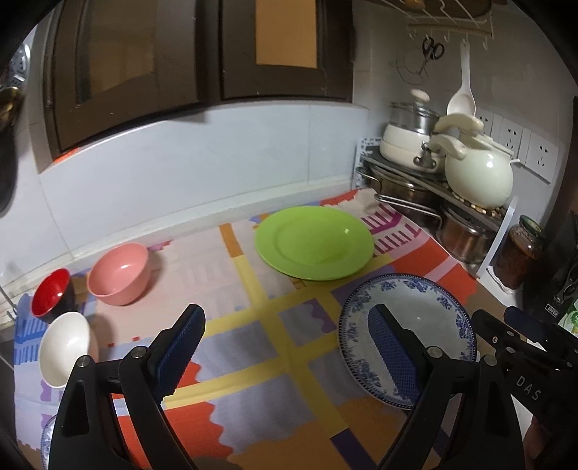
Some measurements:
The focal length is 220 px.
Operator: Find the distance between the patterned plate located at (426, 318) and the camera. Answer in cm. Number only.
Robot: 27
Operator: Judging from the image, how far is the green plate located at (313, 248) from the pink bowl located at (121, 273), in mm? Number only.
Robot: 358
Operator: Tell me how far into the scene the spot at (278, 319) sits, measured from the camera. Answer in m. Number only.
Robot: 0.28
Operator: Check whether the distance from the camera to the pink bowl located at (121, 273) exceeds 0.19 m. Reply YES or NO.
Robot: YES
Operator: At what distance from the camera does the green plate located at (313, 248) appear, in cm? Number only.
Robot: 40
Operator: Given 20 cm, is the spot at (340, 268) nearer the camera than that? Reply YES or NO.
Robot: NO
